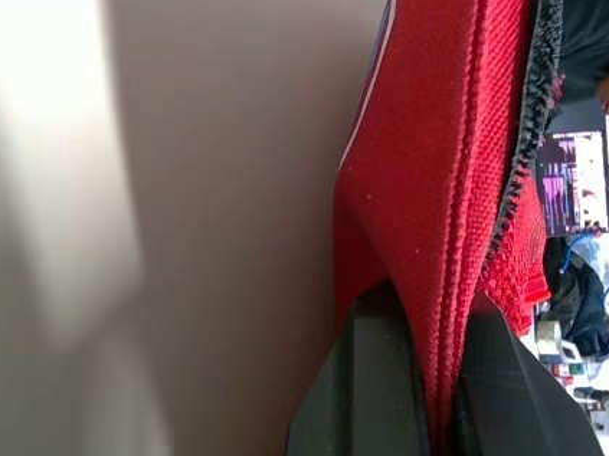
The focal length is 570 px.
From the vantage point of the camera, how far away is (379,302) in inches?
2.75

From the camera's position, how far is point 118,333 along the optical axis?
8.0cm

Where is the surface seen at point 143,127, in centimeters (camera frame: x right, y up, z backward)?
(-2.4, 1.5, -9.0)

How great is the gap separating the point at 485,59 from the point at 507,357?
0.111 ft

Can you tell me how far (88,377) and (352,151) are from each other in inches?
1.99

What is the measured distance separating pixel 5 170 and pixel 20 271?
1.2 centimetres

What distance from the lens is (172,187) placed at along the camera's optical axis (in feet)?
0.30

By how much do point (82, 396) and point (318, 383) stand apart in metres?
0.03

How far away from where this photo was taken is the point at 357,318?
68 mm

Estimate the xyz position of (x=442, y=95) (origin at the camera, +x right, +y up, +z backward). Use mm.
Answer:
(16, 15, -65)

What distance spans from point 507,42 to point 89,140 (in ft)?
0.19

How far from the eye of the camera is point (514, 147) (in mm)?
65

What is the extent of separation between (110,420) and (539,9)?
76mm

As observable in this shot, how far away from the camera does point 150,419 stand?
0.268 ft

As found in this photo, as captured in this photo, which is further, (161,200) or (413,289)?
(161,200)

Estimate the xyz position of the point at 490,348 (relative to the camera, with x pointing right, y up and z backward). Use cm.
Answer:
(2.1, -1.4, -6.3)

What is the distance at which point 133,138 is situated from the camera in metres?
0.09

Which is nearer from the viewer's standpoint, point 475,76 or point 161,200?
point 475,76

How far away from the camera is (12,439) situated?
68mm

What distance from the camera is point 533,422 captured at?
2.27 inches
